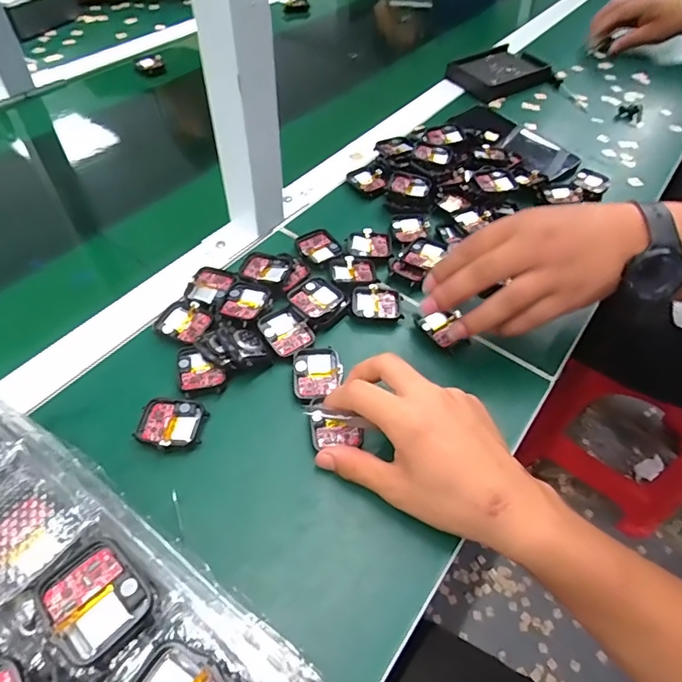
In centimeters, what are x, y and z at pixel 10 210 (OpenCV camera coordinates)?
(-42.8, -16.8, 62.1)

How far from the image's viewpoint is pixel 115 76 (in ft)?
2.300

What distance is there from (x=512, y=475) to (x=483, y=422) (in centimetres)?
3.7

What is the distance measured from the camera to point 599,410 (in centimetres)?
126.1

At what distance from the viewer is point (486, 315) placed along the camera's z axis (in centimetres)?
35.0

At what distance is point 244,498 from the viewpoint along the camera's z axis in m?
0.322

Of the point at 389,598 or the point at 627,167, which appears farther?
the point at 627,167

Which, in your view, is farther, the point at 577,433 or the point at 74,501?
the point at 577,433

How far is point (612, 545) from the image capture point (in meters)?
0.310

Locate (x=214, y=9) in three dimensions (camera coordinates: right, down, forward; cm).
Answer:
(-8.7, -22.8, 33.0)

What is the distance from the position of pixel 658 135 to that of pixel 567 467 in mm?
689

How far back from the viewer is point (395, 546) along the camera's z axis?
1.015ft

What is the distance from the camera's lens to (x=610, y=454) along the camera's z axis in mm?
1191

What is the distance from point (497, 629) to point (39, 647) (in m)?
0.906

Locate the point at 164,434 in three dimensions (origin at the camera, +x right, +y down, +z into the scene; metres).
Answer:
(-0.125, 0.066, 0.340)

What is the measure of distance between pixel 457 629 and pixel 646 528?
503 millimetres

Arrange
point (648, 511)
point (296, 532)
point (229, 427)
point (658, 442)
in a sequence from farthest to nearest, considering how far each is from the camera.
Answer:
point (658, 442) > point (648, 511) > point (229, 427) > point (296, 532)

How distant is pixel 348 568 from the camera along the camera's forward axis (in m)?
0.300

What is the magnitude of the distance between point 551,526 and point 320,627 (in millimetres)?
149

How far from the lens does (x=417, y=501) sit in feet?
0.976

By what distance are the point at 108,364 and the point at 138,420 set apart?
2.29 inches

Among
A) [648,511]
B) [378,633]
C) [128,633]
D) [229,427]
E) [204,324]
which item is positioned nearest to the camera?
[128,633]
